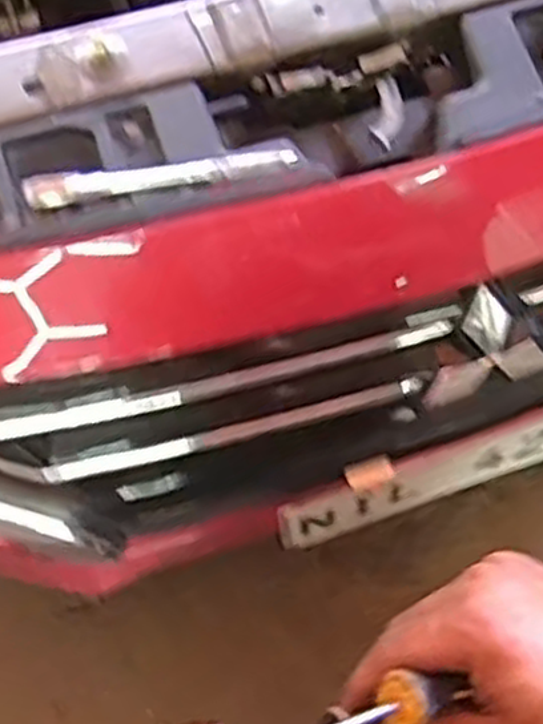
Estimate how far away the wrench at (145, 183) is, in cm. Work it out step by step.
Opposite edges: (22, 195), (305, 161)
True size parallel to the image plane ≈ 20.8 cm
Size in the image = sqrt((305 - 22)^2 + (195 - 161)^2) = 285 px
Focal length ≈ 940 px
Distance = focal length * true size / size in the image = 940 * 20.8 / 285 = 68.6 cm
